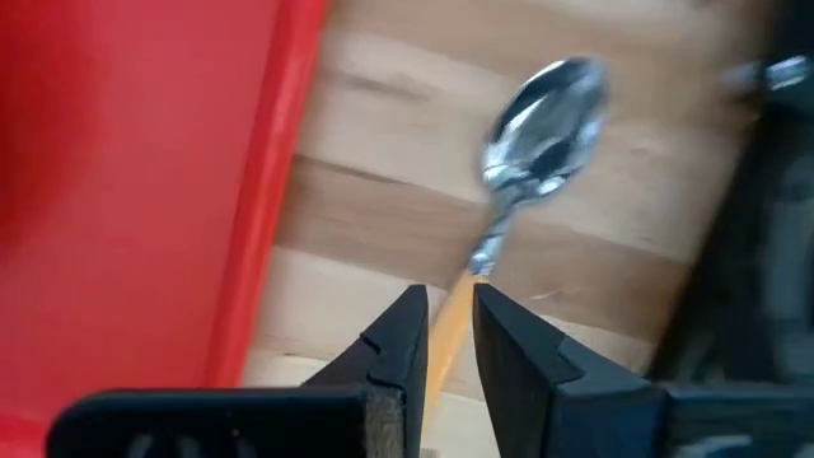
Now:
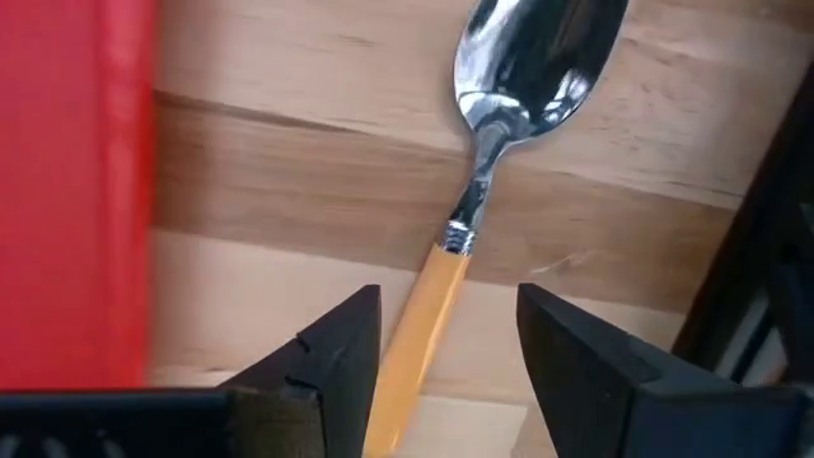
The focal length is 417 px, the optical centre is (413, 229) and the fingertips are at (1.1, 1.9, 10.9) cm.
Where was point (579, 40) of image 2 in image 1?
[570, 136]
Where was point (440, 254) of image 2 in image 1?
[466, 278]
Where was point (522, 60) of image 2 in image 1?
[533, 145]
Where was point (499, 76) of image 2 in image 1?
[517, 155]
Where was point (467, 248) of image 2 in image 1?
[487, 275]
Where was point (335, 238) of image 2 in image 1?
[390, 260]
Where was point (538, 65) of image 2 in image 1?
[544, 148]
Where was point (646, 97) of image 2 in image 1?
[619, 176]
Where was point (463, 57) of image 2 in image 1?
[494, 141]
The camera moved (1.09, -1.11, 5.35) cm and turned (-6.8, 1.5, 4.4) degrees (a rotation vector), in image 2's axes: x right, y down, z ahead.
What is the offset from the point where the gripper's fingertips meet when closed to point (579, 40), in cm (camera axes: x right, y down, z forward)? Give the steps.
Match in image 1: (570, 136)
Lens distortion: small
Corrected for the turn = (570, 136) rotated by (6.8, -1.5, -4.4) degrees = (553, 72)
Parallax in y = 72 - 40 = 32 px
Pixels from centre = 72 - 229 = -157 px
Depth = (focal length * move down - pixels from centre * move ahead) / parallax = (417 * (-1.11) - (-157) * 5.35) / 32 = (-462.87 - (-839.95)) / 32 = 377.08 / 32 = 11.8 cm
Right of the camera = (x - centre x) * depth / focal length = (579 - 413) * 11.8 / 417 = 4.7 cm
Down from the camera = (y - centre y) * depth / focal length = (40 - 229) * 11.8 / 417 = -5.3 cm
Offset = (right, down, depth) - fingertips = (4.7, -5.3, 11.8) - (1.1, 1.9, 10.9) = (3.6, -7.2, 0.9) cm
If I closed now, would that point be between the fingertips? no
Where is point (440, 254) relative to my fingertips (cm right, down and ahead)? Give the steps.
Match in image 1: (466, 278)
Lens distortion: small
Corrected for the turn = (466, 278) rotated by (6.8, -1.5, -4.4) degrees = (456, 225)
Parallax in y = 225 - 254 = -29 px
Pixels from centre = 225 - 229 = -4 px
Depth = (focal length * move down - pixels from centre * move ahead) / parallax = (417 * (-1.11) - (-4) * 5.35) / (-29) = (-462.87 - (-21.4)) / (-29) = -441.47 / (-29) = 15.2 cm
Right of the camera = (x - centre x) * depth / focal length = (440 - 413) * 15.2 / 417 = 1.0 cm
Down from the camera = (y - centre y) * depth / focal length = (254 - 229) * 15.2 / 417 = 0.9 cm
Offset = (right, down, depth) - fingertips = (1.0, 0.9, 15.2) - (1.1, 1.9, 10.9) = (-0.1, -1.0, 4.3) cm
If I closed now, would that point be between the fingertips? no
